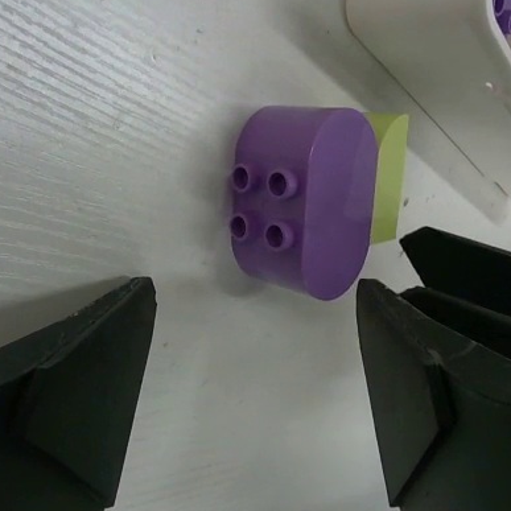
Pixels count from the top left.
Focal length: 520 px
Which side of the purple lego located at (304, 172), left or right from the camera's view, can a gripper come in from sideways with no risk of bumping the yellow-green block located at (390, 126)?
Left.

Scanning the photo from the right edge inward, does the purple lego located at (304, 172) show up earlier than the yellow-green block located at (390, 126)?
No.

